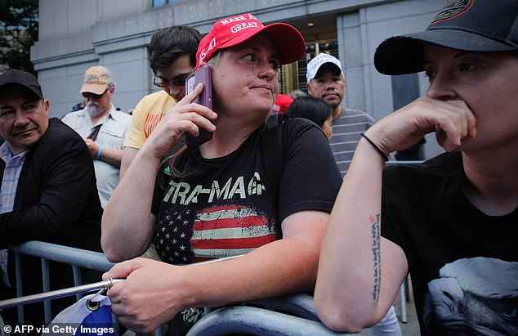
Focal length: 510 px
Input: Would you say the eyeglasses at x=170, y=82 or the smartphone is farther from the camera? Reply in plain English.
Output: The eyeglasses is further.
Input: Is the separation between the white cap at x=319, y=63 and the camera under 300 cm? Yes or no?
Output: Yes
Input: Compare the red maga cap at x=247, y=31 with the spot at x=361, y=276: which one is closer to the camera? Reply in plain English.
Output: The spot at x=361, y=276 sits closer.
